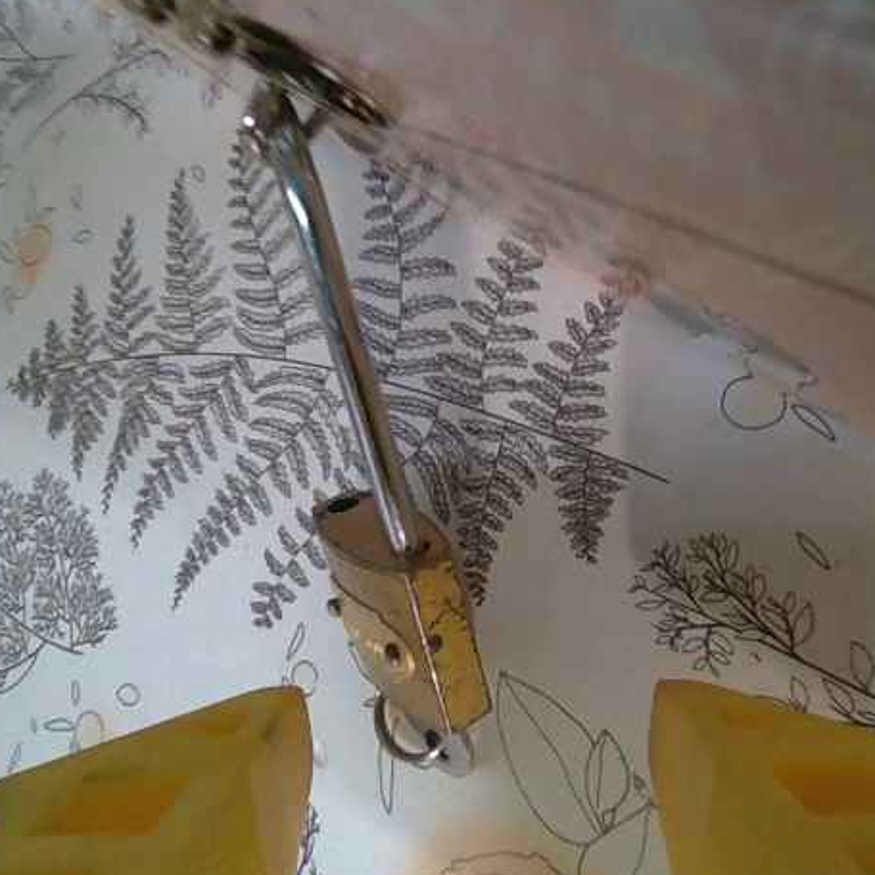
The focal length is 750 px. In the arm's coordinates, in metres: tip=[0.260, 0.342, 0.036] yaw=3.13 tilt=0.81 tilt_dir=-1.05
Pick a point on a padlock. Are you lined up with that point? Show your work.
Padlock: pixel (409, 618)
Going straight down, the gripper lands at: (545, 705)
Offset right in the image ≈ -0.008 m
Offset up in the image ≈ 0.013 m
Image right, in the arm's axes = (cos(yaw), sin(yaw)) = (cos(3.13), sin(3.13)) = (-1.000, 0.012)
Image up, in the arm's axes = (-sin(yaw), cos(yaw)) = (-0.012, -1.000)
Move = offset right × image right + offset up × image up = -0.008 × (-1.000, 0.012) + 0.013 × (-0.012, -1.000) = (0.008, -0.013) m
New position = tip + move = (0.260, 0.342) + (0.008, -0.013) = (0.268, 0.329) m
Distance to move = √(0.008² + (-0.013)²) = 0.015 m
Lined up (within 0.02 m)? 0.015 < 0.02, so yes
